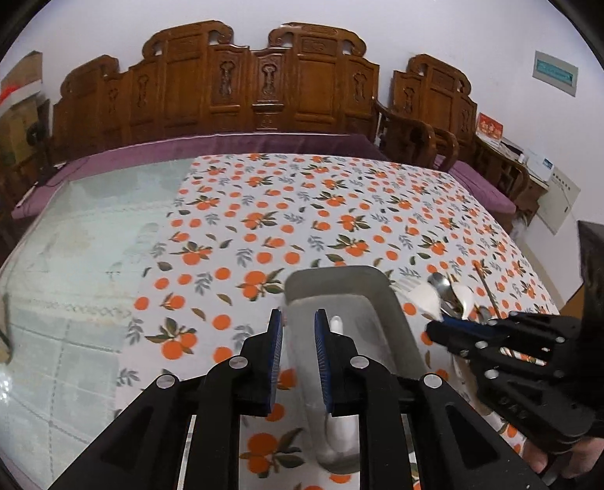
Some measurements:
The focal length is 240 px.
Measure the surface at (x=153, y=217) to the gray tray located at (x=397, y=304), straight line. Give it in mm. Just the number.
430
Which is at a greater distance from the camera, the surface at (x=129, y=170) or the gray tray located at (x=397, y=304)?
surface at (x=129, y=170)
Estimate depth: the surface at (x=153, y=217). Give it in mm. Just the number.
391
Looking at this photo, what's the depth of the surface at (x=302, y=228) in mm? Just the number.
399
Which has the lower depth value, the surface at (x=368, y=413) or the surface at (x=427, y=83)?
surface at (x=368, y=413)
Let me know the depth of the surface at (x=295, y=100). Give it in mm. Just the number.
1091
